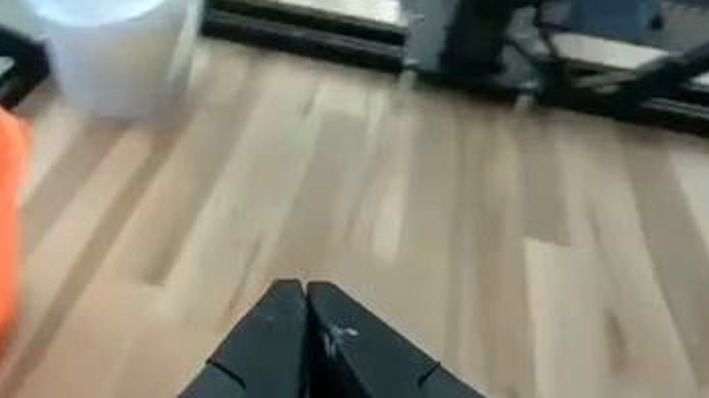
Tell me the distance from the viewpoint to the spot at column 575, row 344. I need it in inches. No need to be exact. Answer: 17
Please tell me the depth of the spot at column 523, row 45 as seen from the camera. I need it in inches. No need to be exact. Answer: 25
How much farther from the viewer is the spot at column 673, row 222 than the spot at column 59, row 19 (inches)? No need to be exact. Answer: 3
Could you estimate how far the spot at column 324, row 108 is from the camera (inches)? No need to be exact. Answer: 23
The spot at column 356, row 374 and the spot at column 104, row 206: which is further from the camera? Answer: spot at column 104, row 206
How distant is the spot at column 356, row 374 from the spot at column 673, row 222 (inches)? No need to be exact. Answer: 20
